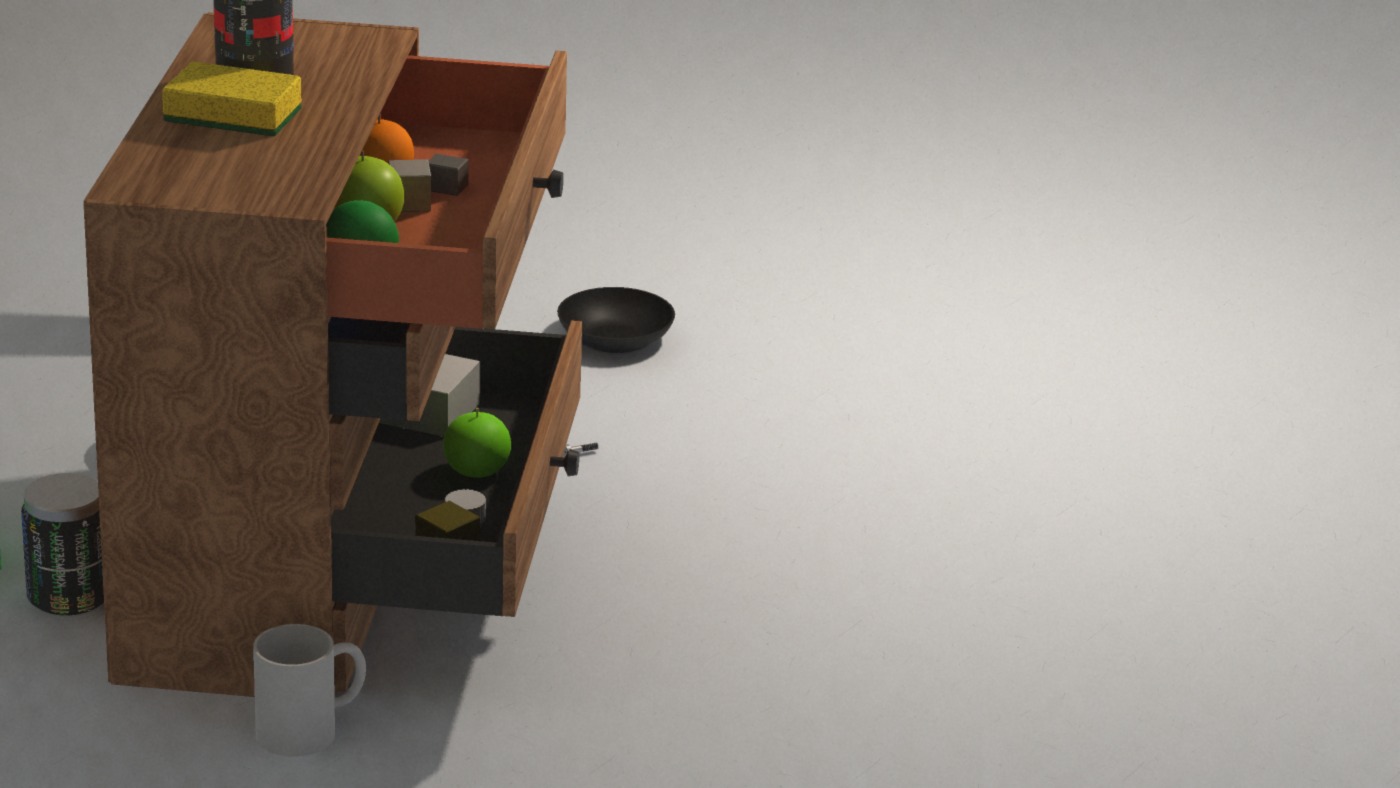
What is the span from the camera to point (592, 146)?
4569 millimetres

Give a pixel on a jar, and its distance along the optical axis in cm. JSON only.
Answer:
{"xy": [63, 544], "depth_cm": 343.4}

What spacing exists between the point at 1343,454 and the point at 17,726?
151.5 centimetres

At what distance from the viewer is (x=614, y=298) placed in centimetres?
410.9

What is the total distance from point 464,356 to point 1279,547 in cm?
89.5

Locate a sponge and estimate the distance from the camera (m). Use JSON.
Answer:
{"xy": [232, 98], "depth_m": 3.269}

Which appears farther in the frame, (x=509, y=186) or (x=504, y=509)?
(x=504, y=509)

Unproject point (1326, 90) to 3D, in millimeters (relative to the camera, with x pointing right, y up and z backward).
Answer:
(878, 425, -4833)

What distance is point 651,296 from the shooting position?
13.441 ft

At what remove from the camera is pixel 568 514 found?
145.57 inches

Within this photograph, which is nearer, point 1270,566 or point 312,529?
point 312,529

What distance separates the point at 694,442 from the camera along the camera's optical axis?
385.1 centimetres

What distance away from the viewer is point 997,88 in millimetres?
4796

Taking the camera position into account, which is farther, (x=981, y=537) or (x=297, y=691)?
(x=981, y=537)

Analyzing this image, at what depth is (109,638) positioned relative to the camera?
3.345 meters

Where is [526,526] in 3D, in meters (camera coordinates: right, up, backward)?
(-0.167, -0.128, -3.328)

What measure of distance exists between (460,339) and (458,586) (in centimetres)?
45.3

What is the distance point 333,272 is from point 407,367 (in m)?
0.113

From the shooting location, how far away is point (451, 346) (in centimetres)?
367.7
